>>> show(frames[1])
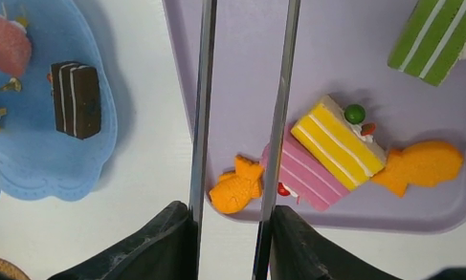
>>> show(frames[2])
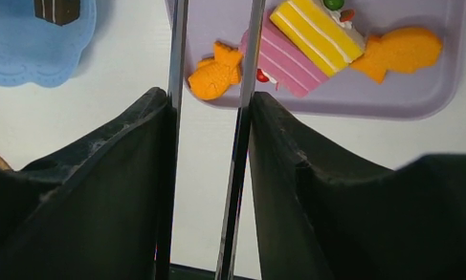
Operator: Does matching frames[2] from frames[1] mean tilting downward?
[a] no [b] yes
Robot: [b] yes
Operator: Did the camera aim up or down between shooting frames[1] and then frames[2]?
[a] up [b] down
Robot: [b] down
